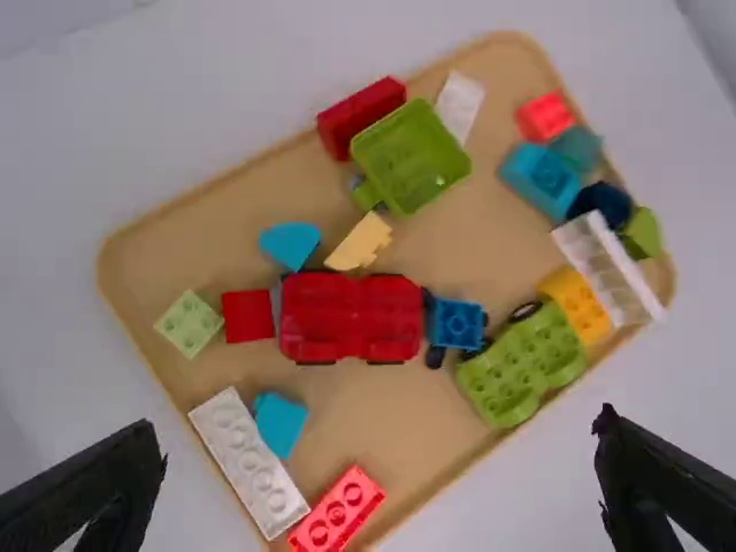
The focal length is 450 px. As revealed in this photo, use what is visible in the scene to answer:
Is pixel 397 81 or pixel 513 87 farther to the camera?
pixel 513 87

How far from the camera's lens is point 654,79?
412mm

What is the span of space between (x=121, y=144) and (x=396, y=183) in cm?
19.3

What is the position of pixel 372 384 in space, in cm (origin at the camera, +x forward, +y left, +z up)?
(32.0, 0.4, -7.4)

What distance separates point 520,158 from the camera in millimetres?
352

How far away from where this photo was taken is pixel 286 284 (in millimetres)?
288

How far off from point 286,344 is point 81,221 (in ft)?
0.537

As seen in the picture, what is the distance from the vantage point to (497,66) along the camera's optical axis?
373mm

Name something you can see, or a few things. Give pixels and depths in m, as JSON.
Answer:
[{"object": "green wheeled block", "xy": [520, 366], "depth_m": 0.320}, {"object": "yellow block", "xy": [575, 304], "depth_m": 0.342}]

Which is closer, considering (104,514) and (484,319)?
(104,514)

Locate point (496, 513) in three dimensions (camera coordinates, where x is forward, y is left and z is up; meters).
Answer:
(0.331, -0.088, -0.173)

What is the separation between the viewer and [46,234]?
0.293 meters

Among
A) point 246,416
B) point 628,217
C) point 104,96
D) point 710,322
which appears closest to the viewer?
point 246,416

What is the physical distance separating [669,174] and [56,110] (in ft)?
1.619

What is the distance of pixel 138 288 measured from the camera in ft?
0.976

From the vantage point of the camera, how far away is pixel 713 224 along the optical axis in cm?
40.6

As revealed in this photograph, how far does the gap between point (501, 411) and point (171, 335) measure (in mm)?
226

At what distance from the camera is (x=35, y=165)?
296mm
